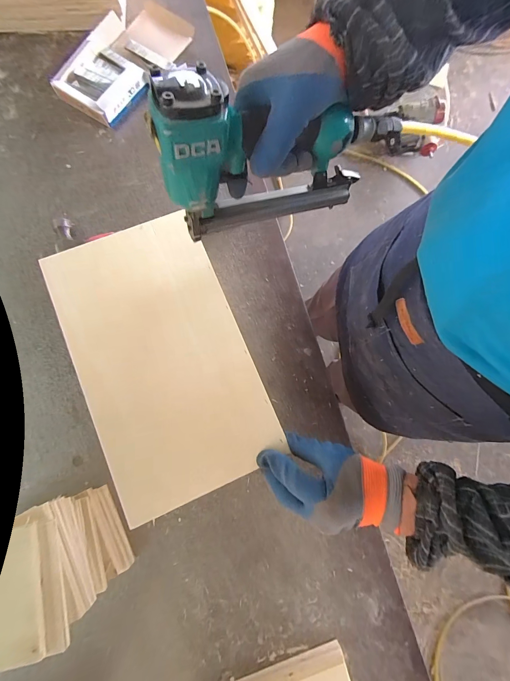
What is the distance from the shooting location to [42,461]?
467mm

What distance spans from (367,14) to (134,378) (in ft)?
1.315

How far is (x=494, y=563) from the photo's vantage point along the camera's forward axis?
0.281 m

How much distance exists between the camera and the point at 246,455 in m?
0.360

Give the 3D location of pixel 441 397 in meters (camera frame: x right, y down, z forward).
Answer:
(0.250, 0.077, 0.405)

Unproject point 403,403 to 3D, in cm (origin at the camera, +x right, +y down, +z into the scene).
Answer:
(24.3, 10.2, 49.3)

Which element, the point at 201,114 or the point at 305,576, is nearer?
the point at 201,114

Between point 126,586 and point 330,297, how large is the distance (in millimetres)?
710

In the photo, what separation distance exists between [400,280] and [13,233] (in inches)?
25.44

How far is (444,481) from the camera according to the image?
0.301 metres

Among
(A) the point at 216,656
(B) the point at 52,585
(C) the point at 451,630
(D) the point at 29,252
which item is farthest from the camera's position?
(C) the point at 451,630

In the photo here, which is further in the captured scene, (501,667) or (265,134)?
(501,667)

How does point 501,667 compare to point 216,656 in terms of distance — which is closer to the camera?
point 216,656

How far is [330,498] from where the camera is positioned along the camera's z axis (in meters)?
0.304

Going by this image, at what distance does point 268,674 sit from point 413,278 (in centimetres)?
56.4

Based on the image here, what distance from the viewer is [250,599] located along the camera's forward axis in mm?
439

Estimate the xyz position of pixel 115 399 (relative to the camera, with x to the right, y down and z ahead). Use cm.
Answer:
(-16.2, 6.8, 35.1)

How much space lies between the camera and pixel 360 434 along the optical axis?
1.309 metres

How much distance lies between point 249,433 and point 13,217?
574mm

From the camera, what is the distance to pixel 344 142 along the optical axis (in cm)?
30.8

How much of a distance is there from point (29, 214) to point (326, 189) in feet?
1.723

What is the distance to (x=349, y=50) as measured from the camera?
0.806 feet

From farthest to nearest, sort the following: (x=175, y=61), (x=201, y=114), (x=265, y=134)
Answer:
(x=175, y=61), (x=265, y=134), (x=201, y=114)
